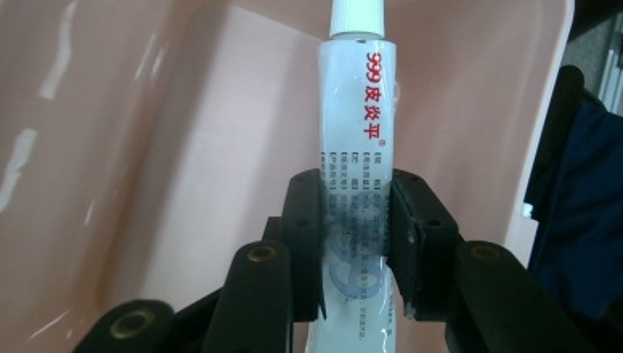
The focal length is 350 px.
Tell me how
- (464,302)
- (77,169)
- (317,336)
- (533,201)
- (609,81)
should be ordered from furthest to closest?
(609,81), (533,201), (77,169), (317,336), (464,302)

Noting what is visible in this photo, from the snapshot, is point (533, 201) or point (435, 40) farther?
point (533, 201)

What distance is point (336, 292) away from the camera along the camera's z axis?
93mm

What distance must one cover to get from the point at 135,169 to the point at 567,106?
1.175 feet

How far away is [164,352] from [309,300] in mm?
30

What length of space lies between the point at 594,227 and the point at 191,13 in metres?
0.351

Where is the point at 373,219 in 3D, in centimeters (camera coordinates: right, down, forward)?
(1.5, 1.1, 8.6)

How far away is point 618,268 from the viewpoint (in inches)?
11.07

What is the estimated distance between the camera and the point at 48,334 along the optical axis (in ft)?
0.644

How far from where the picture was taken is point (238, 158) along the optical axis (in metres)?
0.218

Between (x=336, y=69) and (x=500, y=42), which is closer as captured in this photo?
(x=336, y=69)

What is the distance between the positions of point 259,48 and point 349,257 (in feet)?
0.559

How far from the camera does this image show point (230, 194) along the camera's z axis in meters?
0.218

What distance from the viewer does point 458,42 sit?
16.8 cm

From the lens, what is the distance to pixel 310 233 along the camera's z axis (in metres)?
0.070

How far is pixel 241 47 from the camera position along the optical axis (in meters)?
0.218

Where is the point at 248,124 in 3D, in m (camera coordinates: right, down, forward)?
(-0.040, -0.033, 0.220)

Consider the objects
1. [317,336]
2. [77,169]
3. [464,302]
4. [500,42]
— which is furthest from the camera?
[77,169]

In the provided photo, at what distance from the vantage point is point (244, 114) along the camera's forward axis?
0.219 meters

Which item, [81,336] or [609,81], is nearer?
[81,336]

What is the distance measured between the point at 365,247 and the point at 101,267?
179 mm

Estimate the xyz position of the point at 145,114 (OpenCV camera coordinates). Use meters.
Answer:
(-0.097, -0.036, 0.205)

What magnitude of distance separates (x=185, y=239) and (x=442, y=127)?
160 mm
